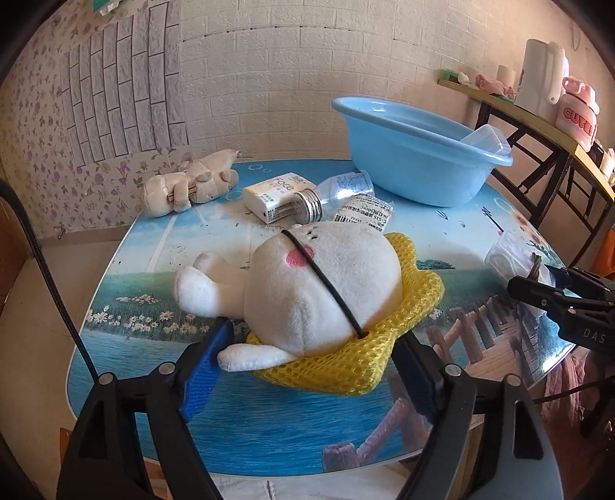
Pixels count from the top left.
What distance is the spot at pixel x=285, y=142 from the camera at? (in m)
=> 0.753
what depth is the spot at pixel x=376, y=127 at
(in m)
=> 0.197
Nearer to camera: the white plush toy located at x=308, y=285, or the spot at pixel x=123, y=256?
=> white plush toy located at x=308, y=285
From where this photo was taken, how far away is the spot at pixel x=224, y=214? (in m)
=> 0.225
